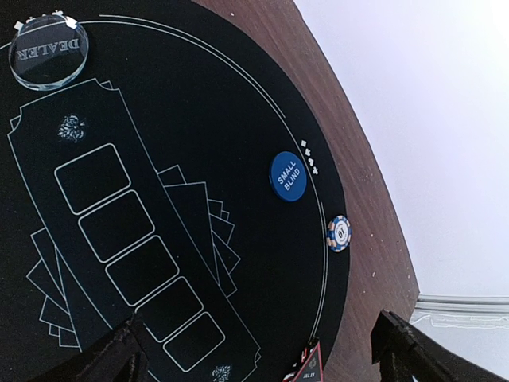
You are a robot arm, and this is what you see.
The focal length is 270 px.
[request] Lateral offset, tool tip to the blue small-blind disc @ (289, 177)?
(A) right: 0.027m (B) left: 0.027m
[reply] (A)
